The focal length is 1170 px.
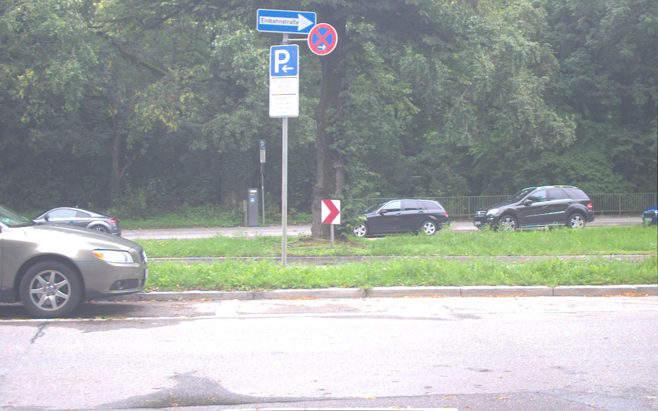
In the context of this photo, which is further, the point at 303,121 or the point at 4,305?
the point at 303,121

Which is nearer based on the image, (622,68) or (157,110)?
(157,110)

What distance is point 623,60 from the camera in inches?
2229

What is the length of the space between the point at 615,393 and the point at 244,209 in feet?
144

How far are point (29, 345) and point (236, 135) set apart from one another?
36.6 metres

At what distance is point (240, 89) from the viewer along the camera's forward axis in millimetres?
51949

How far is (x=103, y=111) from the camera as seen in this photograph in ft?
177

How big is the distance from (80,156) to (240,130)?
9954 millimetres

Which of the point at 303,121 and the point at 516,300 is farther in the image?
the point at 303,121

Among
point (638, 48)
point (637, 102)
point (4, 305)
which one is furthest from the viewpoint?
point (637, 102)

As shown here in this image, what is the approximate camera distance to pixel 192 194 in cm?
5308

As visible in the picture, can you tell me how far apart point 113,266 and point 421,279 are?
437cm

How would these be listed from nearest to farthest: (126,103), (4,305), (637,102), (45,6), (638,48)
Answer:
(4,305) → (45,6) → (126,103) → (638,48) → (637,102)

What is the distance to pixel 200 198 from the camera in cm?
5277

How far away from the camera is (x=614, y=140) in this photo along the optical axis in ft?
187

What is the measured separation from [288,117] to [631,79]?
21.7 m

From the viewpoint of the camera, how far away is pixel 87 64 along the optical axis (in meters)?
44.3

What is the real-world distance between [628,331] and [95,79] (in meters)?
34.8

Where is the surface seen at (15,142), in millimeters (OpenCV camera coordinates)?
(-13339, -2484, 50393)

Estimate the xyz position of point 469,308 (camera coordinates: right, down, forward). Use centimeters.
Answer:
(175, 130, 1435)

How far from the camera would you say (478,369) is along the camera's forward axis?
979cm

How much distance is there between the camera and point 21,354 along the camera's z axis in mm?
10759

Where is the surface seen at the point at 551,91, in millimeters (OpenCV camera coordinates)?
(9780, -4750, 51053)
